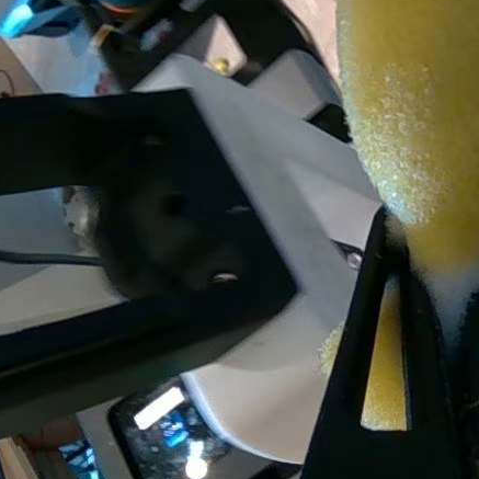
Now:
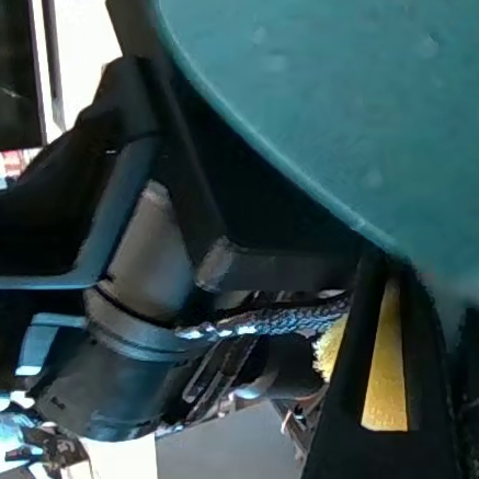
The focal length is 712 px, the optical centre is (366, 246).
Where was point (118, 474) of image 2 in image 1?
out of view
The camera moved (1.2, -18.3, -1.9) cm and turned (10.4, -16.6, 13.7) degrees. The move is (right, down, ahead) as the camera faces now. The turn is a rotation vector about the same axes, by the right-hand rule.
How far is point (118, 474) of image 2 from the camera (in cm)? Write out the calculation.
In image 1: out of view, so can't triangulate
Depth ≈ 152.3 cm
